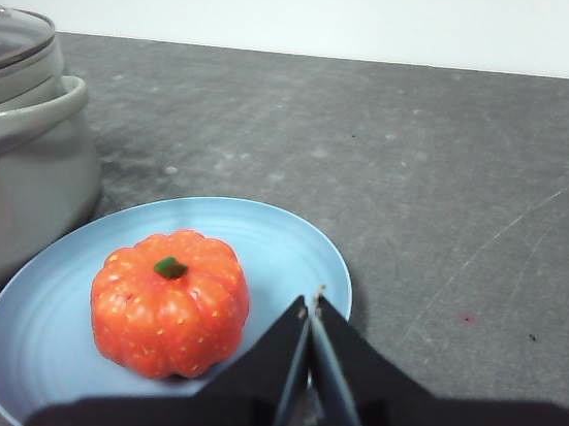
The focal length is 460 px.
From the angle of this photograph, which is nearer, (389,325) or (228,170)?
(389,325)

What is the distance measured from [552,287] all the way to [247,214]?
215mm

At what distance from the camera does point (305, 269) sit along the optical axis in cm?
31.1

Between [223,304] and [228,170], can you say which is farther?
[228,170]

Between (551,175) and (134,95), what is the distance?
0.498m

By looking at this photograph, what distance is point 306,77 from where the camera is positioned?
0.670 meters

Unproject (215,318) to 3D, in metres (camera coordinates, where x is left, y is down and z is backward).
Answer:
(0.033, 0.051, -0.225)

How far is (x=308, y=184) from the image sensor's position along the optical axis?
1.375 ft

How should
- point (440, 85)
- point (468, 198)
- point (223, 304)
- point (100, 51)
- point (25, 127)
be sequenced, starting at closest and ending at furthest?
point (223, 304) < point (25, 127) < point (468, 198) < point (440, 85) < point (100, 51)

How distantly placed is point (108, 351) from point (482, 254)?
9.85 inches

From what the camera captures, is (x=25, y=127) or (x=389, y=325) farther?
(x=389, y=325)

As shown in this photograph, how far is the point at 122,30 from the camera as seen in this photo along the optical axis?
87.8 cm

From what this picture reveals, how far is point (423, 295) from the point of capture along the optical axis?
0.977 ft

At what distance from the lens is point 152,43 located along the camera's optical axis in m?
0.835

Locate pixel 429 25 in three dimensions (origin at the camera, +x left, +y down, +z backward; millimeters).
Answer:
(-213, -277, -680)

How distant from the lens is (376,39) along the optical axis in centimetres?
71.9

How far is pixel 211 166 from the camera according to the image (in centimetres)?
45.2

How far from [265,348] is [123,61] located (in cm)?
74.6

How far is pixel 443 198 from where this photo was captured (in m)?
0.391

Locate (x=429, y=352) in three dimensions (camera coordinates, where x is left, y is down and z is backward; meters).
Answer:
(-0.082, 0.079, -0.260)

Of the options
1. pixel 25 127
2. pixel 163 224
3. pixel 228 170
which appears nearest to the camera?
pixel 25 127

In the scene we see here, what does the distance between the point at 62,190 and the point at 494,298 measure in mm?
285

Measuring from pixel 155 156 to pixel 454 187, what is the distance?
0.288 metres
